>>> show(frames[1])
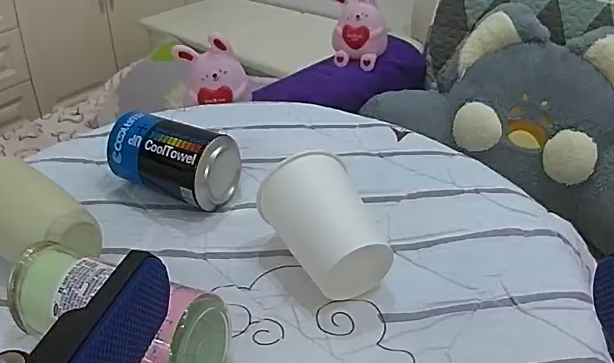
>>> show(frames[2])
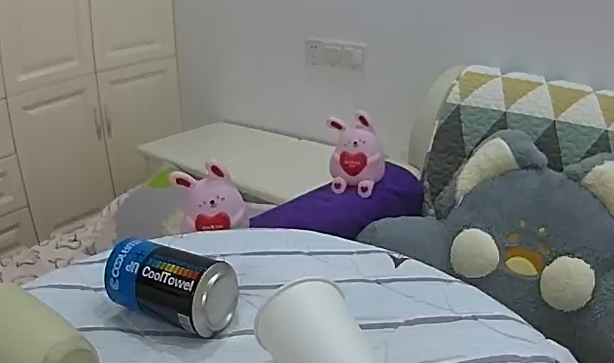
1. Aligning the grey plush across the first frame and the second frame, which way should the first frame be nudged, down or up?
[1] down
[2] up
1
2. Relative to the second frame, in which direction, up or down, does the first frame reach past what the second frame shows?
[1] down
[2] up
1
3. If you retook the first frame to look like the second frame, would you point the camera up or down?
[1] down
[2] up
2
